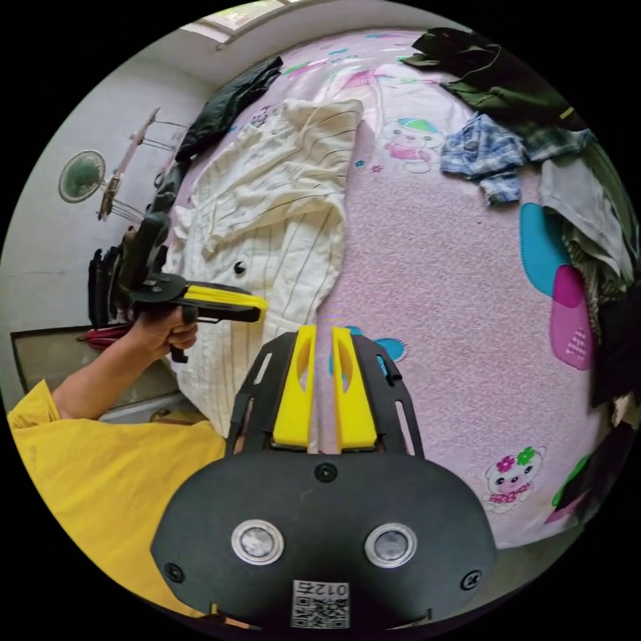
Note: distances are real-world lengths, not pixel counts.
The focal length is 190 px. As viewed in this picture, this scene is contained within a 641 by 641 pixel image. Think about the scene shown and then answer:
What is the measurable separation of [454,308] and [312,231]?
0.173 metres

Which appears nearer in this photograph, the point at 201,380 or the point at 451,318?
the point at 451,318

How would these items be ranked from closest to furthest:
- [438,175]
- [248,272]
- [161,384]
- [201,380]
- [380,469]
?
1. [380,469]
2. [438,175]
3. [248,272]
4. [201,380]
5. [161,384]

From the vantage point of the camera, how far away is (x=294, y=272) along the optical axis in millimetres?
215

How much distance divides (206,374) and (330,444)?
27.4 centimetres

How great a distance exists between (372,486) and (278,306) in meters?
0.209

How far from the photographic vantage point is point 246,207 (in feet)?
0.834

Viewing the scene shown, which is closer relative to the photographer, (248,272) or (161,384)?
(248,272)

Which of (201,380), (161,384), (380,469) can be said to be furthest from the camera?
(161,384)

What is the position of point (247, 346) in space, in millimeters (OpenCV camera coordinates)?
(-107, 29, 255)

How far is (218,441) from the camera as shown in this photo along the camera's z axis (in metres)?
0.283

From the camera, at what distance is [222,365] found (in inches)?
11.08

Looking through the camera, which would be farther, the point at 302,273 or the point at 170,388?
the point at 170,388

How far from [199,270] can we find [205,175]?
0.228m

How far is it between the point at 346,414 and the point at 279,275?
0.197 m

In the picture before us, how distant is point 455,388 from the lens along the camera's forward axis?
0.150 metres

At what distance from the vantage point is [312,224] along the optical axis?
19.9 centimetres

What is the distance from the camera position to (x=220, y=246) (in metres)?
0.297

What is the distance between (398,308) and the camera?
0.176 m

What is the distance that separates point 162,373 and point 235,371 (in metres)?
1.732

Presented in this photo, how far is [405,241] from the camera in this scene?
0.551ft

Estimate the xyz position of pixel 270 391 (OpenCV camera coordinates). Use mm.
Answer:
(-22, 27, 74)

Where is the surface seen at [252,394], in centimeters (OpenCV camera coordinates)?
(-2.9, 2.9, 7.2)
